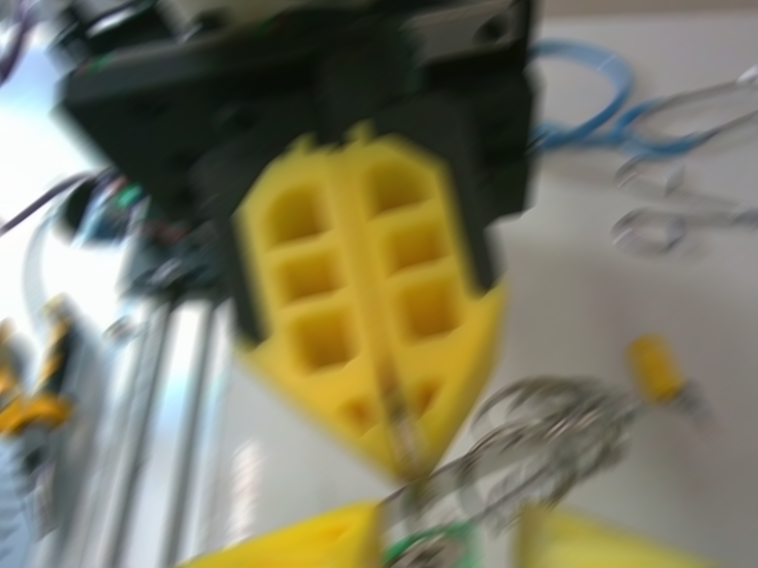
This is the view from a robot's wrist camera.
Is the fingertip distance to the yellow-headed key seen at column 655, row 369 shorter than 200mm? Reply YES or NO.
NO

